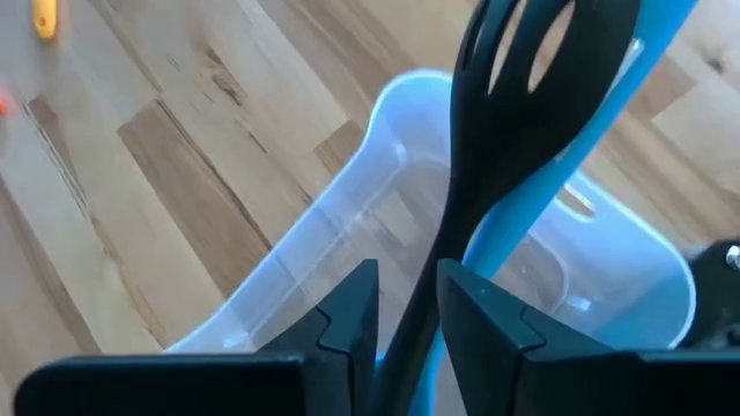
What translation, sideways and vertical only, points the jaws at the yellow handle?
24.8 centimeters to the left / 8.0 centimeters up
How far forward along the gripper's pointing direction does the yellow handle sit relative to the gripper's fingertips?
19.6 centimeters
